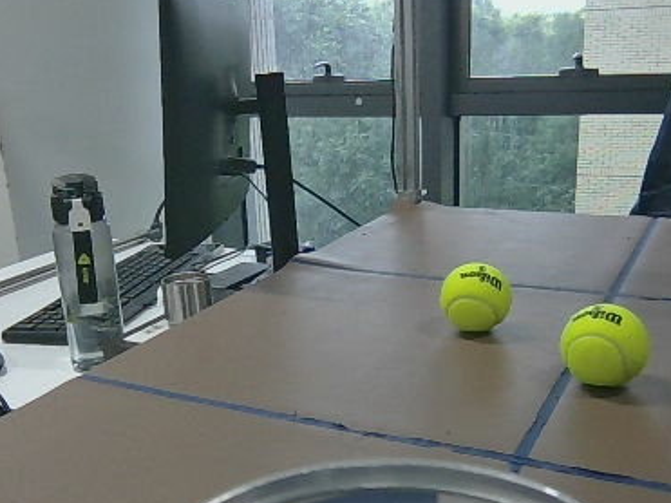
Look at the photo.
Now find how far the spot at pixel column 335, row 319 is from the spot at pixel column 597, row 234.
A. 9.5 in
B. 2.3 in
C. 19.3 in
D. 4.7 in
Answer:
C.
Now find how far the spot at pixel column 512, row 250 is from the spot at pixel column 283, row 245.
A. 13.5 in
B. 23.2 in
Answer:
A.
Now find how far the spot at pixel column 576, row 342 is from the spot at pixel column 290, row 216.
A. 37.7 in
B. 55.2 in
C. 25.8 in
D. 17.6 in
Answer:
C.
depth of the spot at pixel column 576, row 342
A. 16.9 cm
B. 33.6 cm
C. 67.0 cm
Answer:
C.
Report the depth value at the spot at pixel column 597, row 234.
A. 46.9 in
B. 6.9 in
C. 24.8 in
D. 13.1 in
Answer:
A.
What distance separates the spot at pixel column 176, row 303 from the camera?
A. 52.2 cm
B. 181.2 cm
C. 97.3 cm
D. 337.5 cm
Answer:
C.
